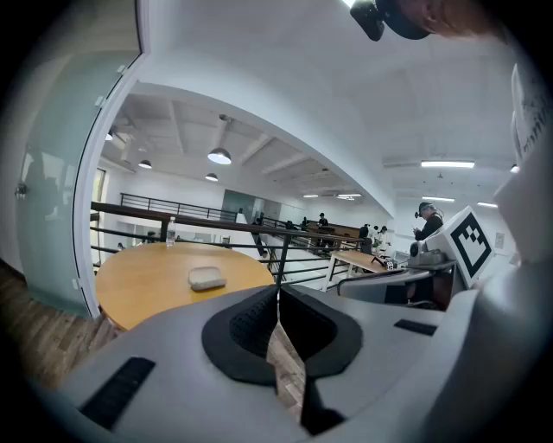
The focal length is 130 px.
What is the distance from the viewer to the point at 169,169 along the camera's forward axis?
189.60 inches

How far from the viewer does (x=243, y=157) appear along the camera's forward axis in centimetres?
571.8

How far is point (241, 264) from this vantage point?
0.894 m

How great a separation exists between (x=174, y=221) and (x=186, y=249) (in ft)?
0.790

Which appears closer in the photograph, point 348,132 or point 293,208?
point 348,132

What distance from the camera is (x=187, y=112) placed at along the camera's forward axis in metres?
2.658

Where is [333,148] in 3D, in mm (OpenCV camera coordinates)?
(965, -1233, 1937)

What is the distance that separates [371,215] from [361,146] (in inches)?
162.84

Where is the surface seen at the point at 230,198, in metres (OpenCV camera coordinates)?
(-2.602, -1.270, 7.006)

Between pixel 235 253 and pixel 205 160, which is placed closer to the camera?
pixel 235 253

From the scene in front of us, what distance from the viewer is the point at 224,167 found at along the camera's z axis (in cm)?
619.1

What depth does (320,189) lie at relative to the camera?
21.931 feet

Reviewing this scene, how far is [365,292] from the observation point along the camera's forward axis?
118 millimetres

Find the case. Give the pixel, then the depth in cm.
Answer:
(206, 278), 53.1 cm

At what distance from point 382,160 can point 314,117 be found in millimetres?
3128

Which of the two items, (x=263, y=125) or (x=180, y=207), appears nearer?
(x=263, y=125)

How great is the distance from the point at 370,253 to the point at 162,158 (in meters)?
8.594

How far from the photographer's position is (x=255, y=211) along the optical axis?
25.570 feet
